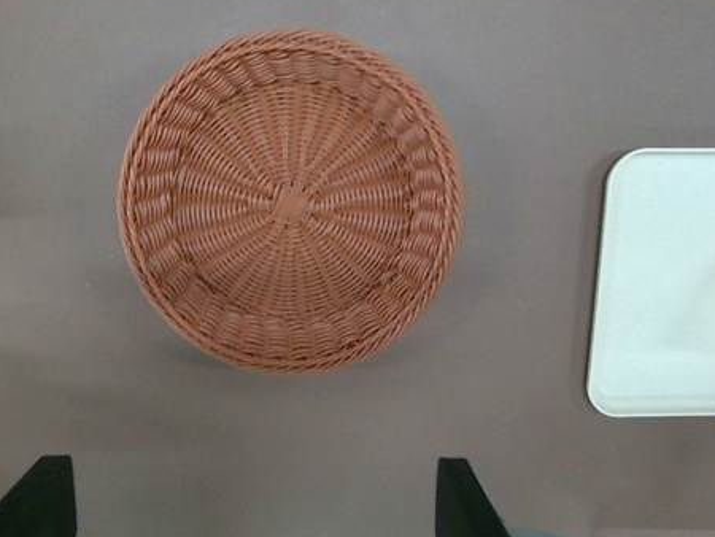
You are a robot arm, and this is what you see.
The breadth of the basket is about 28.9 centimetres.
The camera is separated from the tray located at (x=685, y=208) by 58.1 centimetres.
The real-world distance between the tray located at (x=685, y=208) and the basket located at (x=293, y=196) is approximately 37.2 centimetres.
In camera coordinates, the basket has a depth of 56.4 centimetres.
